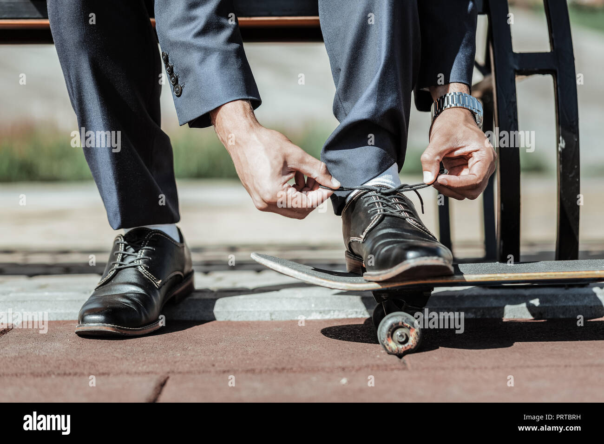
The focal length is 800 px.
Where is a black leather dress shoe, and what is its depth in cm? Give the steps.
Location: (137, 284)
Opposite edges: (91, 334), (181, 235)
Apparent span = √((181 − 91)² + (334 − 235)²) = 134 px
True span ≈ 21.2 cm
Depth = focal length × true span ÷ apparent span = 800 × 21.2 ÷ 134 = 126.6 cm
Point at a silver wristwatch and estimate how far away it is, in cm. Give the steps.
Location: (456, 103)
Opposite edges: (434, 101), (482, 108)
Apparent span = √((482 − 434)² + (108 − 101)²) = 49 px
True span ≈ 7.2 cm
Depth = focal length × true span ÷ apparent span = 800 × 7.2 ÷ 49 = 117.6 cm
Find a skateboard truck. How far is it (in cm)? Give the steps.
Location: (399, 319)
Opposite edges: (393, 354), (404, 290)
Apparent span = √((404 − 393)² + (354 − 290)²) = 65 px
True span ≈ 8.7 cm
Depth = focal length × true span ÷ apparent span = 800 × 8.7 ÷ 65 = 107.1 cm
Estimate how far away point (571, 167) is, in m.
1.320
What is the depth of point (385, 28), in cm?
113.7
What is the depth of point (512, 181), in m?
1.303
